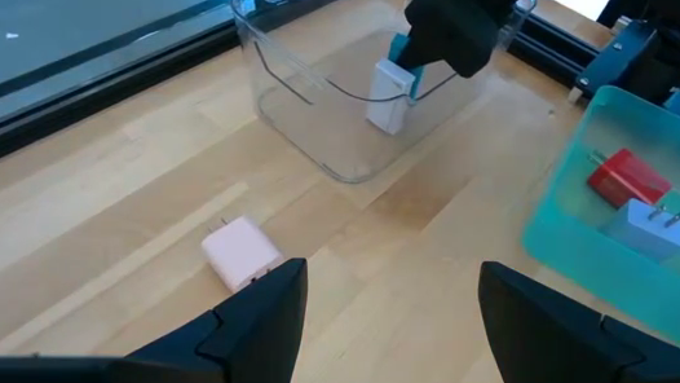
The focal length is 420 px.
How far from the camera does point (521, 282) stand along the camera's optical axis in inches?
3.43

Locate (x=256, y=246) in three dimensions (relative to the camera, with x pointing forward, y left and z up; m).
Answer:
(0.299, 0.059, -0.039)

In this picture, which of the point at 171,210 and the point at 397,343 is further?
the point at 171,210

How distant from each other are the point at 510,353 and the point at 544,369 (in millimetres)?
13

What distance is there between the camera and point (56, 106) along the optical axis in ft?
1.216

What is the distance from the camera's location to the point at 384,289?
317 millimetres

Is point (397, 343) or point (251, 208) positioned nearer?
point (397, 343)

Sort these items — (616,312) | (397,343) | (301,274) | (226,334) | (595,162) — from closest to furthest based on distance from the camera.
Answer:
(226,334)
(301,274)
(397,343)
(616,312)
(595,162)

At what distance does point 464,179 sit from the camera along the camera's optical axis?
392 mm

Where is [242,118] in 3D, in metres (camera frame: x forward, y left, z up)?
(0.407, 0.093, 0.070)

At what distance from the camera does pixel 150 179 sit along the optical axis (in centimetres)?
35.4

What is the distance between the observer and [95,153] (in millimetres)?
364

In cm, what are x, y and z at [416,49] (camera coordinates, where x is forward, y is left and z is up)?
(34.7, -6.4, 11.7)

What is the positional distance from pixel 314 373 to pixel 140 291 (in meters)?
0.136

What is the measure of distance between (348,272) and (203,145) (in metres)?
0.176

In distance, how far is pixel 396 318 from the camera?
0.997ft

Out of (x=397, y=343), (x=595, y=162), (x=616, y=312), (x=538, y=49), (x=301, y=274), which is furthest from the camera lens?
(x=538, y=49)

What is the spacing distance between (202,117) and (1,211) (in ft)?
0.565

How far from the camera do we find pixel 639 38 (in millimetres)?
531

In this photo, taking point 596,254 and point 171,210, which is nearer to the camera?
point 596,254

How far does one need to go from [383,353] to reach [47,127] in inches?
13.30

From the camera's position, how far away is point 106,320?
0.928 feet

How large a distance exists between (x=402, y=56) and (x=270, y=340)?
1.067 feet
